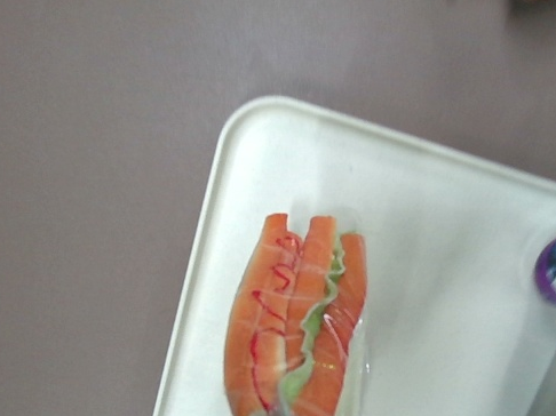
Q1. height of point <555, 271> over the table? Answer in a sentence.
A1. Its height is 2.0 cm.

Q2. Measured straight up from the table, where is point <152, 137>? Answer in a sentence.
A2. It's 0.0 cm up.

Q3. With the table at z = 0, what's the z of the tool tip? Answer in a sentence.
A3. The drop is 13.1 cm.

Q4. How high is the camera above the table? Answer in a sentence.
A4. The camera is at 27.0 cm.

